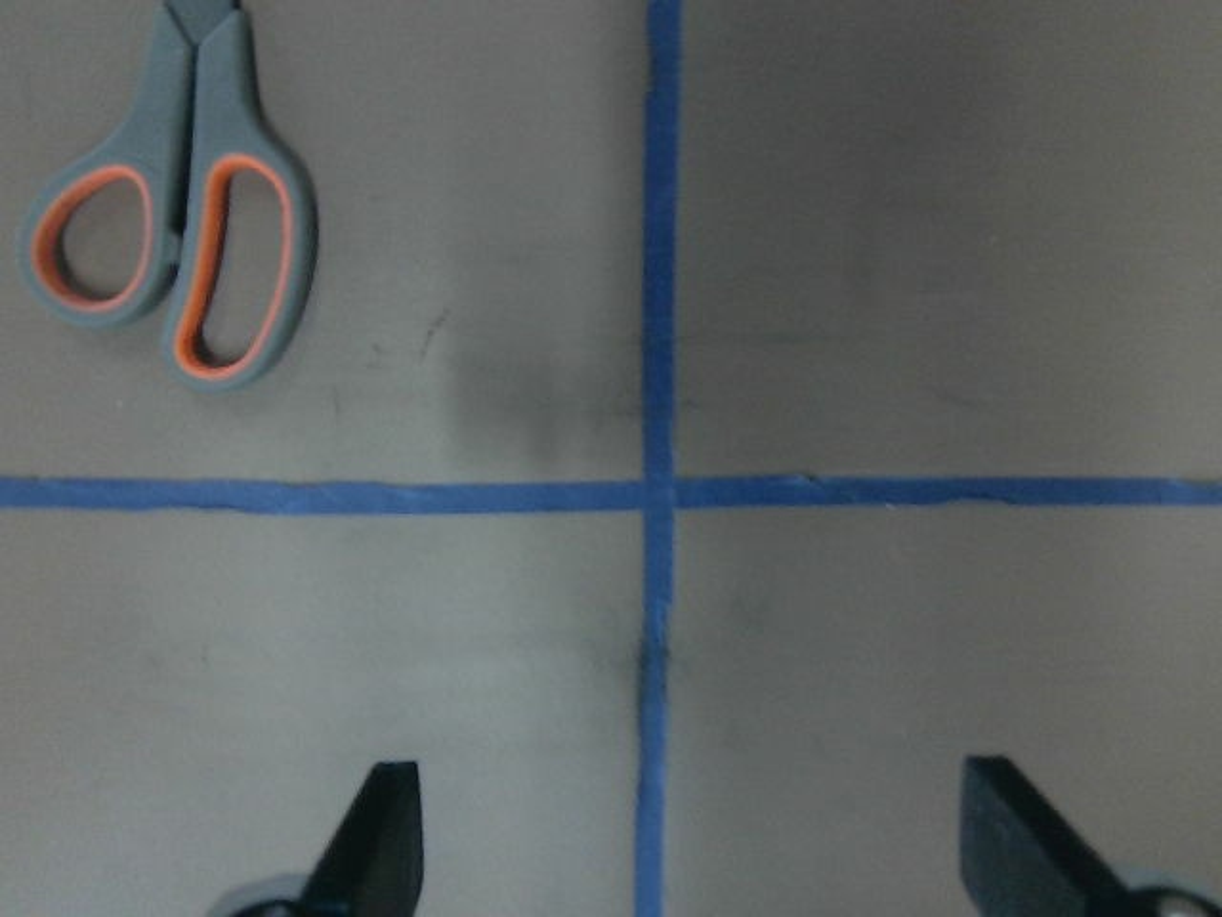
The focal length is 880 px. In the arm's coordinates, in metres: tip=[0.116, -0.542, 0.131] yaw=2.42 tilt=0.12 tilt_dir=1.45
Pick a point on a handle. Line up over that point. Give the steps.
Handle: at (235, 142)
Spot straight below the gripper: (626, 554)
Gap right in the image ≈ -0.113 m
Gap up in the image ≈ 0.128 m
Image right, in the arm's axes = (cos(yaw), sin(yaw)) = (cos(2.42), sin(2.42)) = (-0.751, 0.661)
Image up, in the arm's axes = (-sin(yaw), cos(yaw)) = (-0.661, -0.751)
Move = gap right · image right + gap up · image up = -0.113 · (-0.751, 0.661) + 0.128 · (-0.661, -0.751) = (0.000, -0.171) m
Target = tip + move = (0.116, -0.542) + (0.000, -0.171) = (0.116, -0.713) m
Distance to move = √(0.000² + (-0.171)²) = 0.171 m
Lined up to begin with (within 0.02 m)? 0.171 ≥ 0.02, so no
